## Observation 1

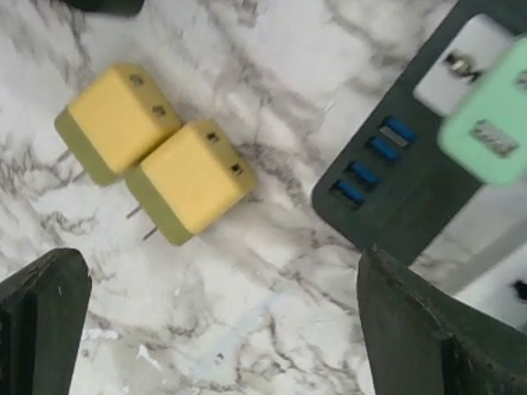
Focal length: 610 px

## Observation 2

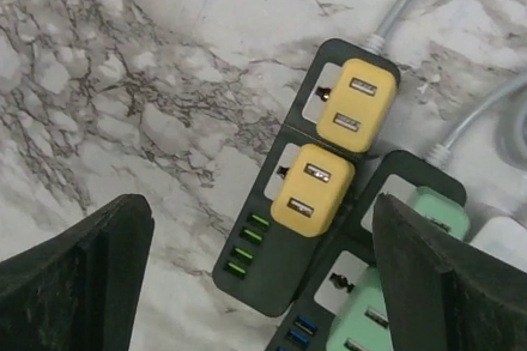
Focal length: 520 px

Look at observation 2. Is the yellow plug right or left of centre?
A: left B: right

B

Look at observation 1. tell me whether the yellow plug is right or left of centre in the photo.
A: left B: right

A

